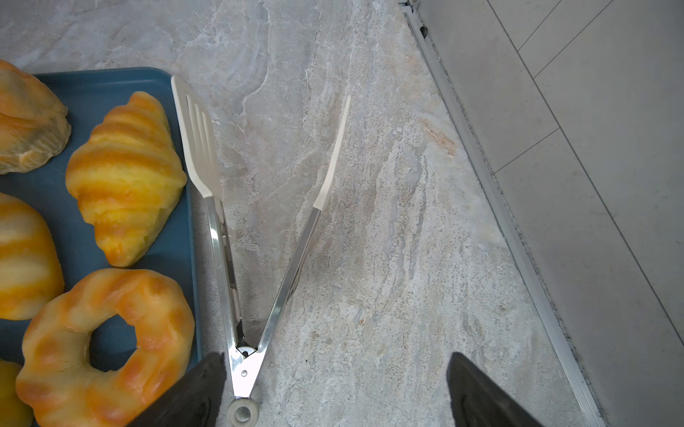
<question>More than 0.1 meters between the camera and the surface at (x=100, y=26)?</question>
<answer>yes</answer>
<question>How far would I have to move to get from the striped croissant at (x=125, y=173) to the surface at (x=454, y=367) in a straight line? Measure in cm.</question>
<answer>approx. 23.4 centimeters</answer>
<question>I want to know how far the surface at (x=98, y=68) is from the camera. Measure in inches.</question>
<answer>approx. 10.2 inches</answer>
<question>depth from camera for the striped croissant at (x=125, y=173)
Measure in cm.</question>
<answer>approx. 17.9 centimeters</answer>
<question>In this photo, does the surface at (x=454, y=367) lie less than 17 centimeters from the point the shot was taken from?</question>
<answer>yes</answer>
